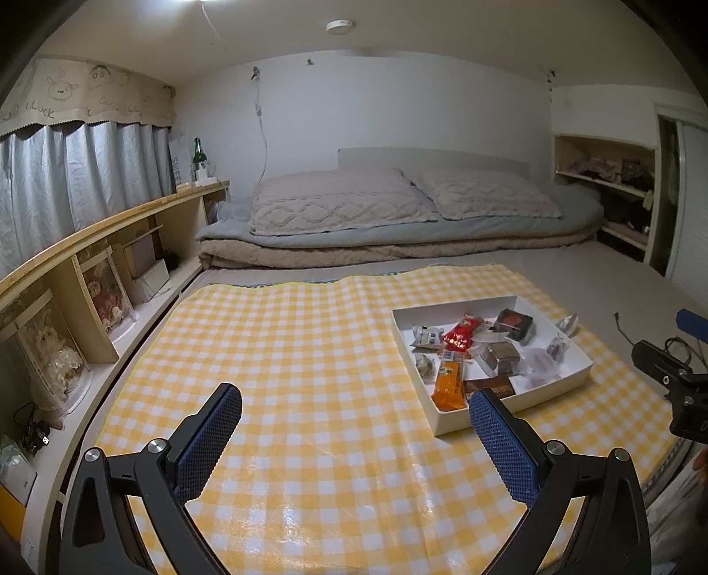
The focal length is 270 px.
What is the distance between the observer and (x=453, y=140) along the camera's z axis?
47.53 inches

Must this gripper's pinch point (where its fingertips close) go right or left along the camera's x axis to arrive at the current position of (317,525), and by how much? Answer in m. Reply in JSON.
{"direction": "left", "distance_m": 0.046}

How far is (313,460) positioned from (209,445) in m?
0.32

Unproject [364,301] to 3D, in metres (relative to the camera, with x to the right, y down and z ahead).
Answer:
(0.023, 0.000, 0.689)

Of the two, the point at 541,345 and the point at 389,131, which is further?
the point at 389,131

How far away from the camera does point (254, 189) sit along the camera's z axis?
131.8cm

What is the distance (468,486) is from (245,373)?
0.42 meters

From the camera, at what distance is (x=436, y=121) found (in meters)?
1.16

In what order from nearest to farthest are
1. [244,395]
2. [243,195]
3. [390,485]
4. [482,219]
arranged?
[390,485], [244,395], [482,219], [243,195]

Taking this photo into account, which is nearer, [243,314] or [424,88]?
[243,314]

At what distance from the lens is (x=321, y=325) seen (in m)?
0.62

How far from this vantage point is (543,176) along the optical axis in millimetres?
1269

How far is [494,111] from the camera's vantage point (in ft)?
3.63

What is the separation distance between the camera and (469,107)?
110.8 cm

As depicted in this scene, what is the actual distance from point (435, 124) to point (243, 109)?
3.245 feet

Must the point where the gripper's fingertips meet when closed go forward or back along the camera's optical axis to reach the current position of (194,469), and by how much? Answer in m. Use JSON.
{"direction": "back", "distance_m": 0.070}

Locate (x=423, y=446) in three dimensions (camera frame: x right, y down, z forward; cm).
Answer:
(9.5, 20.0, 34.3)

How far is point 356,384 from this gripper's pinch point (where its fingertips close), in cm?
35.0

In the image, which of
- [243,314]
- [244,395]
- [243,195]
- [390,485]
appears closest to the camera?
[390,485]

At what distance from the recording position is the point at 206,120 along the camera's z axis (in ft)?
3.63

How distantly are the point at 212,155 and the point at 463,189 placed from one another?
126.7cm

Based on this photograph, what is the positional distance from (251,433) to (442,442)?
287 millimetres

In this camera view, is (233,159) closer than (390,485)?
No

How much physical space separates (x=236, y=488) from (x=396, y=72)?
63.61 inches

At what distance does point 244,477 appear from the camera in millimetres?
315

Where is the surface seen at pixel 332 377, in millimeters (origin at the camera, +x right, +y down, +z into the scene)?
(-39, 135, 483)

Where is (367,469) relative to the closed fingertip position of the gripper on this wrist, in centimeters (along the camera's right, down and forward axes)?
(1.7, 18.9, 19.5)
